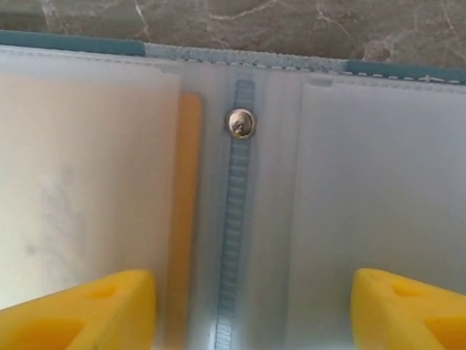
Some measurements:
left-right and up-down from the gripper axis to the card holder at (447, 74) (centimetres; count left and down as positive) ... (-4.0, -4.3)
